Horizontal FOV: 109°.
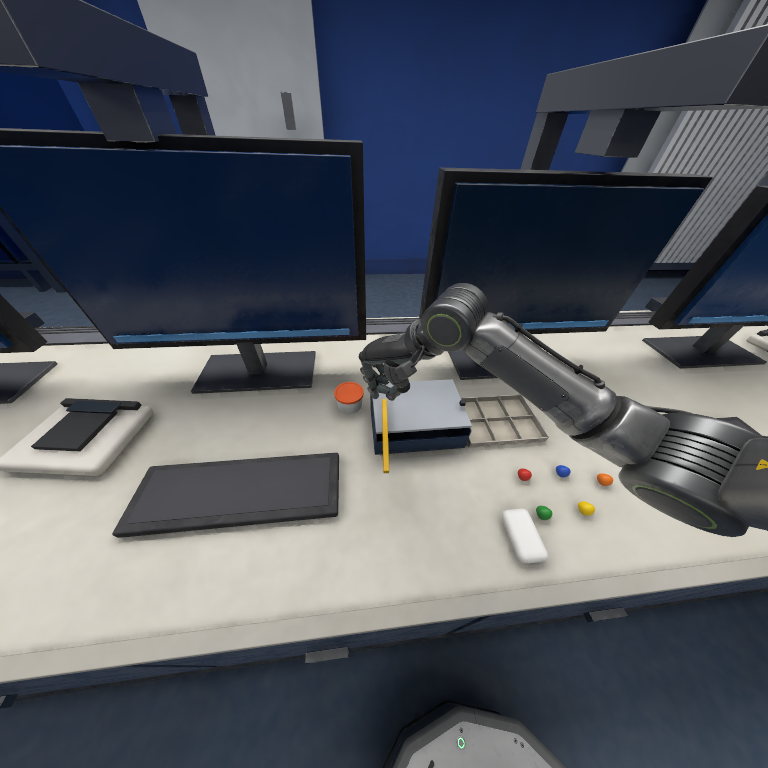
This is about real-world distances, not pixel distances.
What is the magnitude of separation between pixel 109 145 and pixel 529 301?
3.218ft

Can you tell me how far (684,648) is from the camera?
1.004 m

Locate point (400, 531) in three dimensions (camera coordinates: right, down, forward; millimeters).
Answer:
(35, 310, 573)

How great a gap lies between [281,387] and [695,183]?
3.850 ft

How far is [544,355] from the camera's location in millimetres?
345

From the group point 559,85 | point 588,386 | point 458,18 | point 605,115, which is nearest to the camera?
point 588,386

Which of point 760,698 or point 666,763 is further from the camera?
point 760,698

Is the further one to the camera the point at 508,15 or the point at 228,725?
the point at 508,15

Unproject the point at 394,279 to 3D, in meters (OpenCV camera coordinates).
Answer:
(0.127, -1.260, 3.288)

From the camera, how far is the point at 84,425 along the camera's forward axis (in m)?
0.684

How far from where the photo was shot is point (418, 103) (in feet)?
7.869

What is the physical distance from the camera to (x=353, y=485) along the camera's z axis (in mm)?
642

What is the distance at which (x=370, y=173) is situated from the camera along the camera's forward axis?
2.702 metres

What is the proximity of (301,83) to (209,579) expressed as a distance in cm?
307.2

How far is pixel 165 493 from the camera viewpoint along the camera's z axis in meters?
0.591

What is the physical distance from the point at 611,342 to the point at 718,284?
1.083ft

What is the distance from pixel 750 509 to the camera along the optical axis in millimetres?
240

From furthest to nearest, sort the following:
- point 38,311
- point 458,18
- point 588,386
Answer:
point 38,311, point 458,18, point 588,386

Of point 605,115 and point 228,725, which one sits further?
point 228,725

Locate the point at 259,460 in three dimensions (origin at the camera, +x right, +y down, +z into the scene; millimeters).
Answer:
(-300, 184, 657)

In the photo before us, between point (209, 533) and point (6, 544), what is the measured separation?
0.383 metres

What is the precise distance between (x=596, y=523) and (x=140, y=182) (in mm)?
1156

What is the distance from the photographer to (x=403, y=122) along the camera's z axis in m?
2.473
